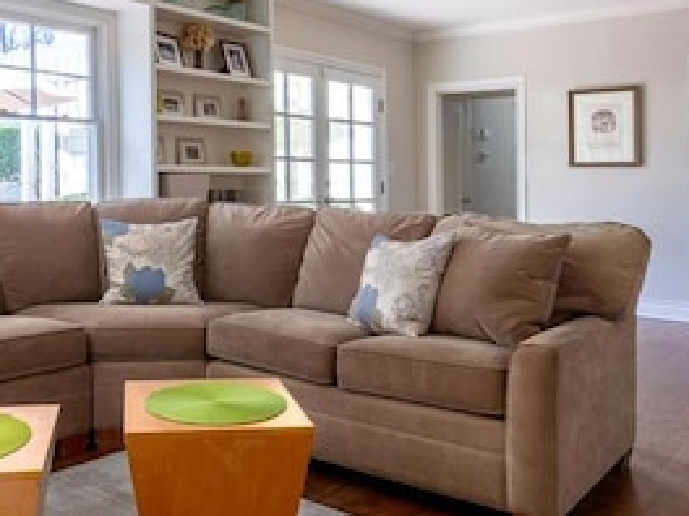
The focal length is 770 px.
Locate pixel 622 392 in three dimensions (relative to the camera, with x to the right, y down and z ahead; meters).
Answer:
(0.93, 0.44, 2.91)

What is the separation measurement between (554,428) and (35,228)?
2.29 meters

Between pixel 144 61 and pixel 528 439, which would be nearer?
pixel 528 439

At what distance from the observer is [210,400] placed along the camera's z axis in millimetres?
2023

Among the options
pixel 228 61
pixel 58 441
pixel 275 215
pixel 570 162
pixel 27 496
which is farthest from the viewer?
pixel 570 162

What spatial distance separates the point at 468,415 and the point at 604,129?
433cm

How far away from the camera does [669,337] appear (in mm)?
5466

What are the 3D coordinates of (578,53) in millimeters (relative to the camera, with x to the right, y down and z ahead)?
(1799, -1639, 6287)

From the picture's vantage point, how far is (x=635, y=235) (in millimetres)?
2880

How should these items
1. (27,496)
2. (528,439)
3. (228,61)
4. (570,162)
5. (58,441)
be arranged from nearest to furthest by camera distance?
(27,496)
(528,439)
(58,441)
(228,61)
(570,162)

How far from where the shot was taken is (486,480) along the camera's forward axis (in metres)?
2.45

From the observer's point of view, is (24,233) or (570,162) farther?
(570,162)

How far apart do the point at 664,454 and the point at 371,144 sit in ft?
12.5

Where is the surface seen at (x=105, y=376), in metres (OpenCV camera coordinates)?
(-0.94, 0.46, 2.97)

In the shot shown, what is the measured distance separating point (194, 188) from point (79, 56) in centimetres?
107

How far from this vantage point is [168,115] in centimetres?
433

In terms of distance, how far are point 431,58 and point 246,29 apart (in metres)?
2.54

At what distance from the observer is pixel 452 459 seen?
2.51 metres

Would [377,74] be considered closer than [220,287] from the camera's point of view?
No

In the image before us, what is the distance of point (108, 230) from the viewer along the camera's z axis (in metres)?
3.41

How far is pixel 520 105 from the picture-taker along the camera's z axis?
657 cm

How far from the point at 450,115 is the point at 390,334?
4.94 metres

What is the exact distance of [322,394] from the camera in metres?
2.77
